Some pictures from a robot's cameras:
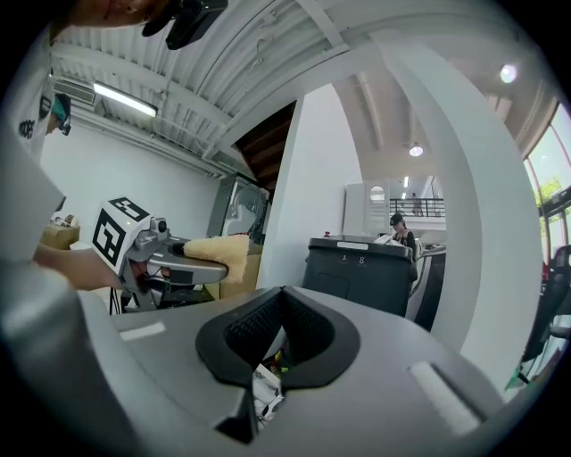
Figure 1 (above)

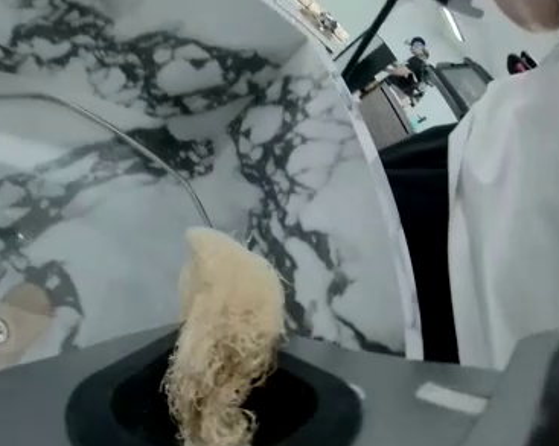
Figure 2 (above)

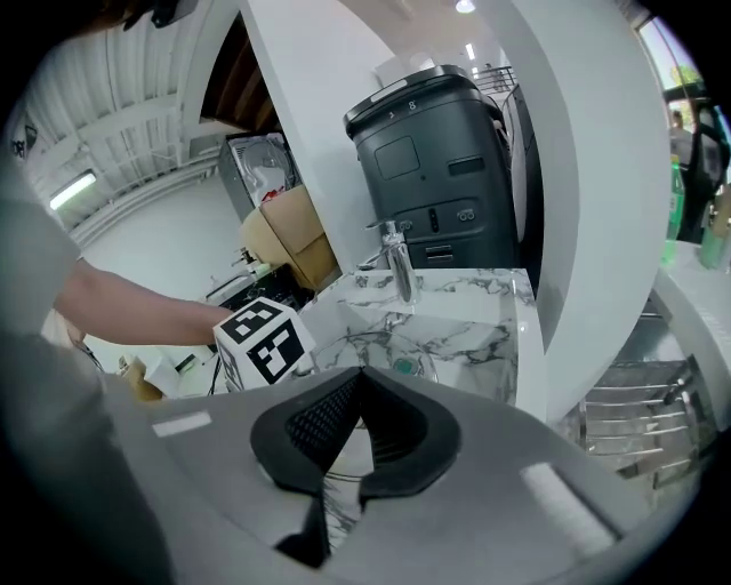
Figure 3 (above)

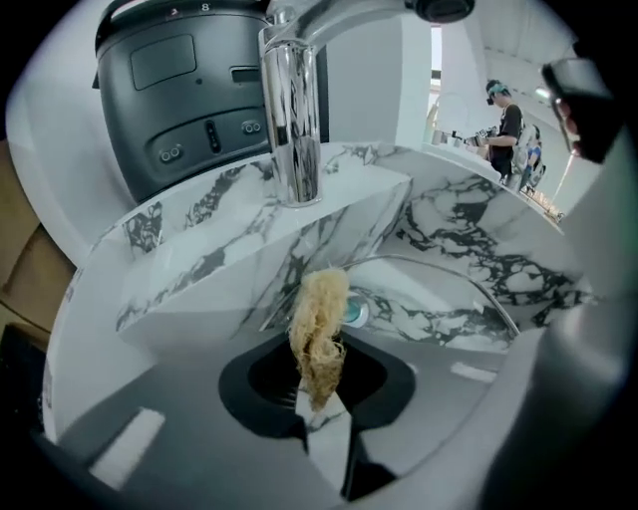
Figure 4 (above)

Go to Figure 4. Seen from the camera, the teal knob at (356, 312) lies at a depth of 193 millimeters.
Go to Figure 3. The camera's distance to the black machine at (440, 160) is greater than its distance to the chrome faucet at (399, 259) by 148 millimeters.
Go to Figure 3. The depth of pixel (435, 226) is 596 millimeters.
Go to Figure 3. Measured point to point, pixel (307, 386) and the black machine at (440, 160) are 658 millimeters apart.
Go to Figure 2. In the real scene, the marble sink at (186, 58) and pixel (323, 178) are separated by 165 millimeters, point to point.
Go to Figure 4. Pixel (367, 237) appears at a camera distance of 207 millimeters.
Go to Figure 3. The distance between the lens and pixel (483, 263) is 567 millimeters.
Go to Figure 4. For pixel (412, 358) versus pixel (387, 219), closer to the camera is pixel (412, 358).
